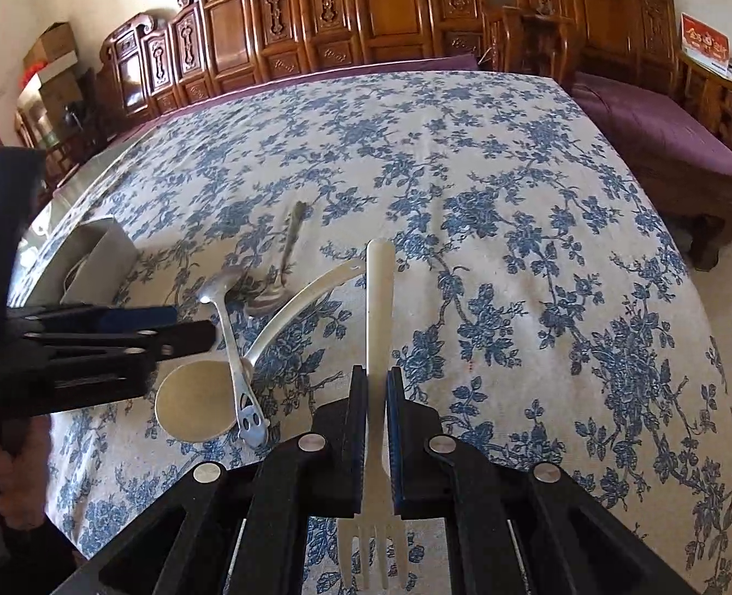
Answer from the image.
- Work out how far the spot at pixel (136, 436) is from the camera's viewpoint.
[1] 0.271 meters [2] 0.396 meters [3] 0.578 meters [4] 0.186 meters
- 4
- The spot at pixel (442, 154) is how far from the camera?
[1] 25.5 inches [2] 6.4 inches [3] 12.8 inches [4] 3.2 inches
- 3
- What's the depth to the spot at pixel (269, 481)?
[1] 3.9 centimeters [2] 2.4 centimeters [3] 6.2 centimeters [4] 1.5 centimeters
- 3
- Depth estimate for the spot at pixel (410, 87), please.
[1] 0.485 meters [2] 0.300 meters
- 1
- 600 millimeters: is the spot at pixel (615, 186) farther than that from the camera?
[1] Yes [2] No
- 2
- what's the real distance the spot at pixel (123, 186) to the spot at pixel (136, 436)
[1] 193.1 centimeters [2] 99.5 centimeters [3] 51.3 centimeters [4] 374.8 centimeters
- 3
